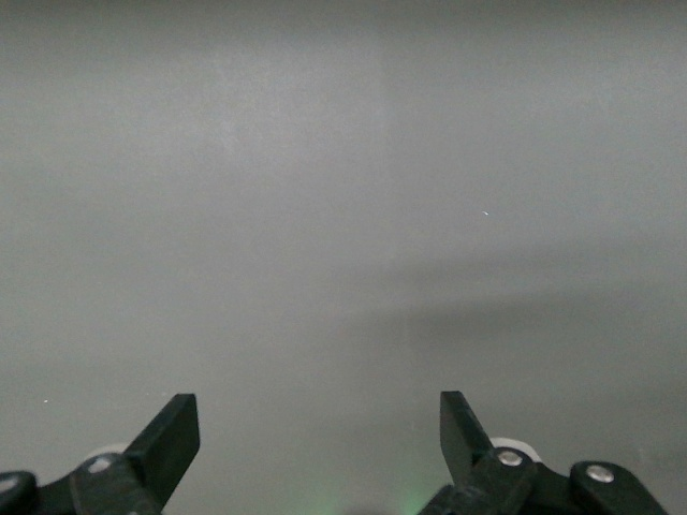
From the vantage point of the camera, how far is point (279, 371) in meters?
0.628

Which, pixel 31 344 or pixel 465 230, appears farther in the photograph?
pixel 31 344

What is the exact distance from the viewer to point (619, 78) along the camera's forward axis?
0.537 m

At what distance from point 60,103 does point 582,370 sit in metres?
0.830

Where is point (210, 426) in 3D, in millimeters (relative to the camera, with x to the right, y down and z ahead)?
(-213, 258, 649)

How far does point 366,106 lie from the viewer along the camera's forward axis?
21.52 inches

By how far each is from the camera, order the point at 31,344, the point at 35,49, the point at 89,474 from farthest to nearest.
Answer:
the point at 31,344
the point at 35,49
the point at 89,474

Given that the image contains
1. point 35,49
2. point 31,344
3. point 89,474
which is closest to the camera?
point 89,474

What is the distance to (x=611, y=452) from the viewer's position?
65.2 cm

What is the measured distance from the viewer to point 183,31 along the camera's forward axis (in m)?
0.529

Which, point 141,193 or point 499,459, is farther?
point 141,193

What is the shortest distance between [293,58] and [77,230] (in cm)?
38.4

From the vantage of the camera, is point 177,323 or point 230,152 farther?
point 177,323

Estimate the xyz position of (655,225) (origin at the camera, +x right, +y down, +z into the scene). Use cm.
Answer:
(43.2, -5.1, 57.7)

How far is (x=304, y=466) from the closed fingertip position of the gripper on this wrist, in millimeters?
567

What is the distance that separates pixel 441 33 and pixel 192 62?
0.323 metres

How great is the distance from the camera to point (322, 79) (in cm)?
54.0

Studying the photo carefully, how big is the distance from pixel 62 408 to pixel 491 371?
2.181ft

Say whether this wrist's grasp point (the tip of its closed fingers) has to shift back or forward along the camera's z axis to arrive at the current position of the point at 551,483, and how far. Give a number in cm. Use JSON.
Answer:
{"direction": "back", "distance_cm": 6.2}

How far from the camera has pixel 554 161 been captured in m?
0.559

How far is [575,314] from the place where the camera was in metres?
0.605

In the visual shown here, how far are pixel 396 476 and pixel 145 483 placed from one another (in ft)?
2.080

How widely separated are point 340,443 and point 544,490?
0.603m

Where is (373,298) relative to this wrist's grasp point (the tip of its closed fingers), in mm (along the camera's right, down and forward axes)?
(48, -9, 438)

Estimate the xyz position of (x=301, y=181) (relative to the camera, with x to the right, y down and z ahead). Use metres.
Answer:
(-0.062, -0.109, 0.568)

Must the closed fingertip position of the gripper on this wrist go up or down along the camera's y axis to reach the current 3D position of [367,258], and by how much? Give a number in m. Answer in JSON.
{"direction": "up", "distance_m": 0.068}

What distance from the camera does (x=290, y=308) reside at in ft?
1.991
